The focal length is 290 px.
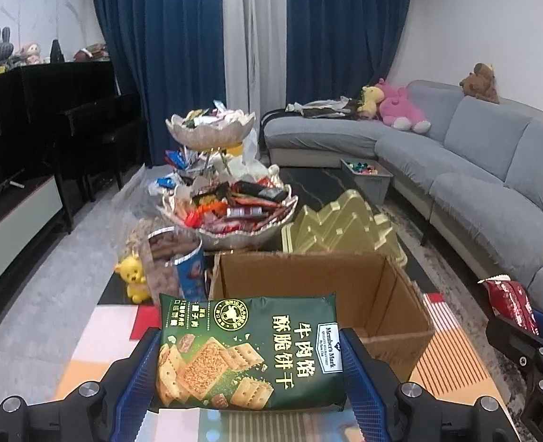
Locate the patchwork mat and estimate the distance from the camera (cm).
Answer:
(101, 361), 36.0 cm

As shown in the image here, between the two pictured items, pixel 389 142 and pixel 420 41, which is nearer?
pixel 389 142

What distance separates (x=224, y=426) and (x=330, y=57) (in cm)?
280.4

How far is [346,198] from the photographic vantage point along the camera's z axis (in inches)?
17.35

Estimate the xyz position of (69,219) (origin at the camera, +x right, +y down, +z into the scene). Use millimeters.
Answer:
(-1224, -46, 1476)

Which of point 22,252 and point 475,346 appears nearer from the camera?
point 475,346

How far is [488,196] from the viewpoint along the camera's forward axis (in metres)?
0.958

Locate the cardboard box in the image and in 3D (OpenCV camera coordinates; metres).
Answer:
[390, 313], at (0.162, 0.120, 0.354)

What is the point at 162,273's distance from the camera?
377 millimetres

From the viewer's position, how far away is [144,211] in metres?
0.572

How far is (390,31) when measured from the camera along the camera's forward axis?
2.205 m

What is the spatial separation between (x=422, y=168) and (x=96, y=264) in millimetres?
1693

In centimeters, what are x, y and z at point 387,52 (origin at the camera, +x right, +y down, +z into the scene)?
(113.1, -164.8, 232.6)

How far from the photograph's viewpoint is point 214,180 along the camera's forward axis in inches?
27.14

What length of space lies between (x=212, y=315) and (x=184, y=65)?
260.1 centimetres

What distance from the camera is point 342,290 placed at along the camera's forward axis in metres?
0.392

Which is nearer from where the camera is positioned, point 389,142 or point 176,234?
point 176,234

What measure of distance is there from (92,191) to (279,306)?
7.446ft

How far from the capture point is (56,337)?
0.816 m
